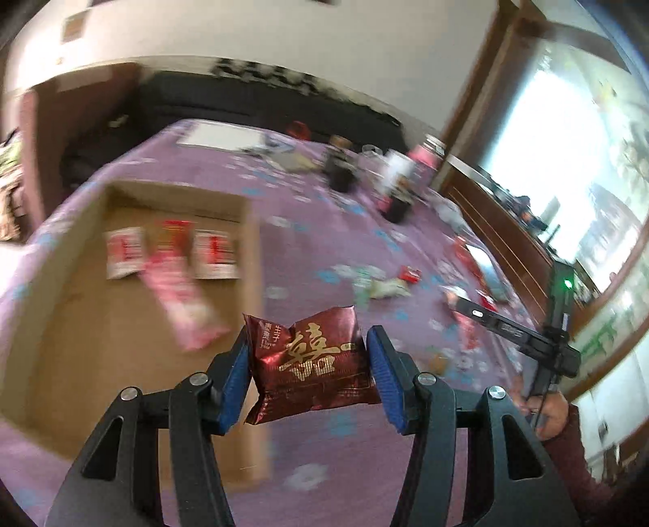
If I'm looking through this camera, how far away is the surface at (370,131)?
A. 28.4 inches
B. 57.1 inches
B. 57.1 inches
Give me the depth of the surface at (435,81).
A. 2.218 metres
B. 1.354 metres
B. 1.354 metres
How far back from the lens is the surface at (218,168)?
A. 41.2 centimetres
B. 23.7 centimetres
A. 41.2 centimetres
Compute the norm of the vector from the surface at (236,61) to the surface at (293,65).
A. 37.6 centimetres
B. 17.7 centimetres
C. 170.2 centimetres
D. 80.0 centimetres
A. 37.6 centimetres
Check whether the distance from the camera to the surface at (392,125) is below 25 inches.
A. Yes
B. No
B. No
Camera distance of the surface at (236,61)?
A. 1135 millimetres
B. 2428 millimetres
A. 1135 millimetres
